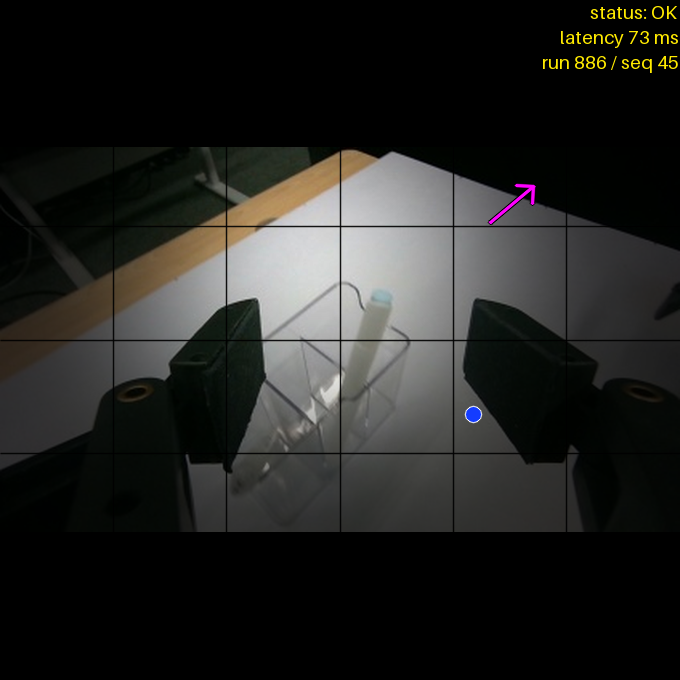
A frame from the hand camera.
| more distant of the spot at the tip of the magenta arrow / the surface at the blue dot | the spot at the tip of the magenta arrow |
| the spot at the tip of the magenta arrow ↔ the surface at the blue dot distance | 0.59 m |
